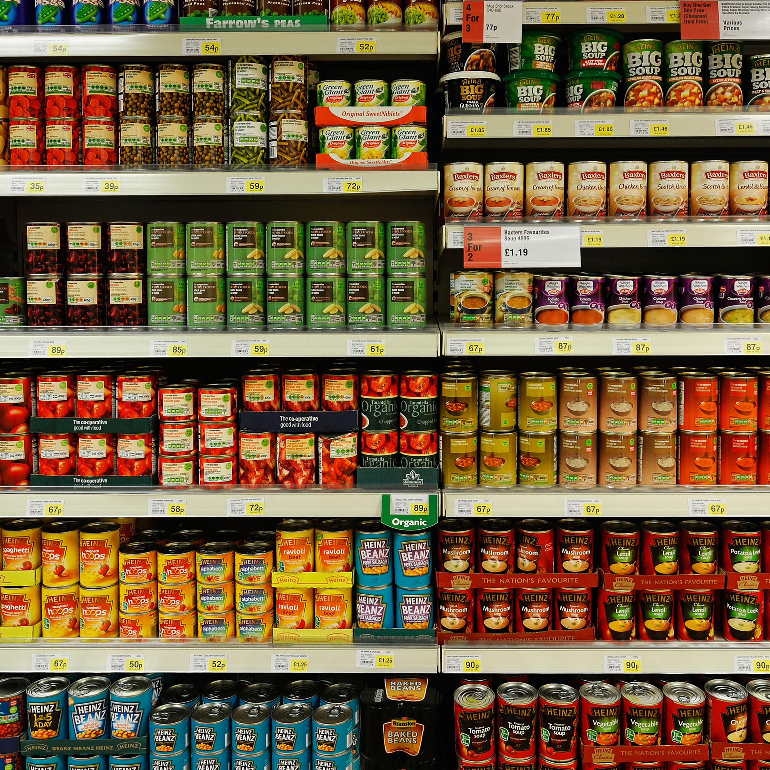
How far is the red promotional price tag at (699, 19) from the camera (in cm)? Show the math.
Endpoints: (680, 19), (718, 19)
True span ≈ 10.9 cm
Span in the image = 718 - 680 = 38 px
Focal length ≈ 700 px
Distance = focal length · true span / span in the image = 700 · 10.9 / 38 = 200.8 cm
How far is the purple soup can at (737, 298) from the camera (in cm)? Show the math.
Endpoints: (735, 274), (735, 327)
True span ≈ 15.5 cm
Span in the image = 327 - 274 = 53 px
Distance = focal length · true span / span in the image = 700 · 15.5 / 53 = 204.7 cm
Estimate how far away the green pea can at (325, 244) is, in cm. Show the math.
Endpoints: (325, 221), (325, 274)
True span ≈ 15.4 cm
Span in the image = 274 - 221 = 53 px
Distance = focal length · true span / span in the image = 700 · 15.4 / 53 = 203.4 cm
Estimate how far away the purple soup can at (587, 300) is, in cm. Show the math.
Endpoints: (586, 273), (586, 327)
True span ≈ 15.5 cm
Span in the image = 327 - 273 = 54 px
Distance = focal length · true span / span in the image = 700 · 15.5 / 54 = 200.9 cm
